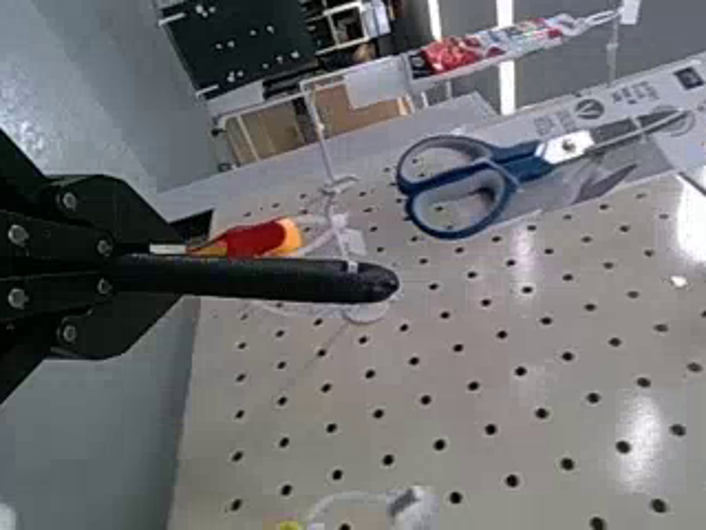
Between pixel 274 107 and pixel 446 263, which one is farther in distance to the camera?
pixel 274 107

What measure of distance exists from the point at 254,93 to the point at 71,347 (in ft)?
16.778

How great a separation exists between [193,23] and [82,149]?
2326 mm

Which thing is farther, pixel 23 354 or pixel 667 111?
pixel 667 111

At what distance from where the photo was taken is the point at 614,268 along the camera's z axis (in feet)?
1.016

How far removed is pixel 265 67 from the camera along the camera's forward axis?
4.577 m

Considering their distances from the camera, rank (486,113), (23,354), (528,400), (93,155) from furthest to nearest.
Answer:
(93,155) → (486,113) → (528,400) → (23,354)

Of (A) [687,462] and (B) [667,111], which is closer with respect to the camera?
(A) [687,462]

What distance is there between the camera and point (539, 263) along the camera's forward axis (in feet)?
1.083

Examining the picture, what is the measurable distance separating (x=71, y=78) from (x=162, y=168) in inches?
35.77

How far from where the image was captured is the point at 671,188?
35.1 centimetres

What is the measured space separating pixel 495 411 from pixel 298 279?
18.5 centimetres

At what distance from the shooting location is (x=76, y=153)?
2319 millimetres

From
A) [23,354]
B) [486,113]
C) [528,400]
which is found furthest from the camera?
[486,113]

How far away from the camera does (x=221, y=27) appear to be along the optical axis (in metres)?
4.260

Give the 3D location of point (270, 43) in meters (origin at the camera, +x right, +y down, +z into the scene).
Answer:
(-0.763, -2.068, 4.487)

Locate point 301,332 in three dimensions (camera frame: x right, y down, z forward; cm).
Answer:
(-3.6, 4.8, 34.3)

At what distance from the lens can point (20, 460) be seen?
14.62 inches

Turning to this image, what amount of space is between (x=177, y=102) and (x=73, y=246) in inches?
176.47

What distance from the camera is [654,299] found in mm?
284

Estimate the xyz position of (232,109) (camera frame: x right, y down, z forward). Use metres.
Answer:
(-1.179, -1.540, 4.787)

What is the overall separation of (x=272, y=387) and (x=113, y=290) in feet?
0.677

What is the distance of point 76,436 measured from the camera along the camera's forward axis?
0.374 m
